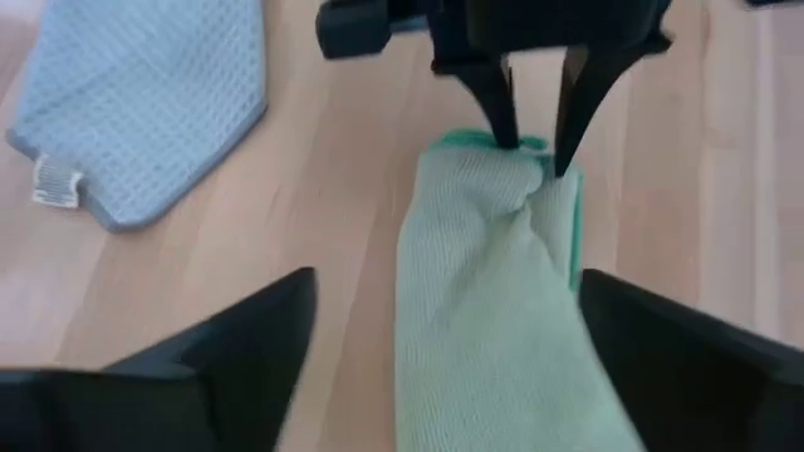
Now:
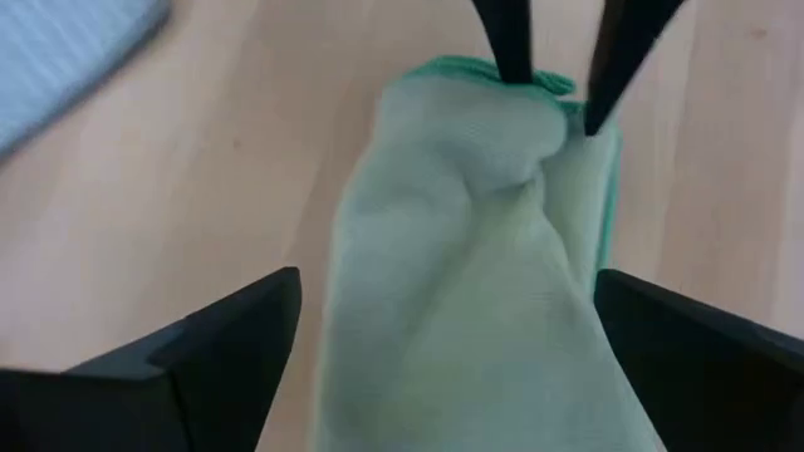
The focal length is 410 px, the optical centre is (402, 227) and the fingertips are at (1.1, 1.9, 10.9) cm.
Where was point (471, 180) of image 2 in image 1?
[483, 210]
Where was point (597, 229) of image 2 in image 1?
[570, 238]
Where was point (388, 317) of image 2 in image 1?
[440, 306]
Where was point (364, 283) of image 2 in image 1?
[422, 281]
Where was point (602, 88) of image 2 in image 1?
[563, 147]
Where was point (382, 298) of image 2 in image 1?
[433, 292]
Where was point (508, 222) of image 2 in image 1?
[509, 236]
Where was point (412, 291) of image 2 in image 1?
[454, 289]
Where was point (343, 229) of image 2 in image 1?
[405, 244]
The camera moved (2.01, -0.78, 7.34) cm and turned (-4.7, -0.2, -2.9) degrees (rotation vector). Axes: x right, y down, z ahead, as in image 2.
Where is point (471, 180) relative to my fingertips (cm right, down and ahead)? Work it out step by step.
Same point in image 1: (483, 210)
Lens distortion: small
Corrected for the turn = (483, 210) rotated by (4.7, 0.2, 2.9) degrees = (487, 180)
Parallax in x = 487 - 471 = 16 px
Pixels from centre = 487 - 402 = 85 px
Depth = (focal length * move right - pixels from centre * move ahead) / parallax = (410 * 2.01 - 85 * 7.34) / 16 = (824.1 - 623.9) / 16 = 200.2 / 16 = 12.5 cm
Right of the camera = (x - centre x) * depth / focal length = (471 - 402) * 12.5 / 410 = 2.1 cm
Down from the camera = (y - centre y) * depth / focal length = (180 - 227) * 12.5 / 410 = -1.4 cm
From the fingertips = (right, down, depth) - fingertips = (2.1, -1.4, 12.5) - (1.1, 1.9, 10.9) = (1.0, -3.3, 1.6) cm
Between the fingers? no
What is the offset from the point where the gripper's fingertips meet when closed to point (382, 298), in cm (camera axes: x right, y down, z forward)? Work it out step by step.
Same point in image 1: (433, 292)
Lens distortion: small
Corrected for the turn = (433, 292) rotated by (4.7, 0.2, 2.9) degrees = (432, 259)
Parallax in x = 432 - 382 = 50 px
Pixels from centre = 432 - 402 = 30 px
Depth = (focal length * move right - pixels from centre * move ahead) / parallax = (410 * 2.01 - 30 * 7.34) / 50 = (824.1 - 220.2) / 50 = 603.9 / 50 = 12.1 cm
Right of the camera = (x - centre x) * depth / focal length = (382 - 402) * 12.1 / 410 = -0.6 cm
Down from the camera = (y - centre y) * depth / focal length = (298 - 227) * 12.1 / 410 = 2.1 cm
From the fingertips = (right, down, depth) - fingertips = (-0.6, 2.1, 12.1) - (1.1, 1.9, 10.9) = (-1.7, 0.2, 1.2) cm
Between the fingers? maybe
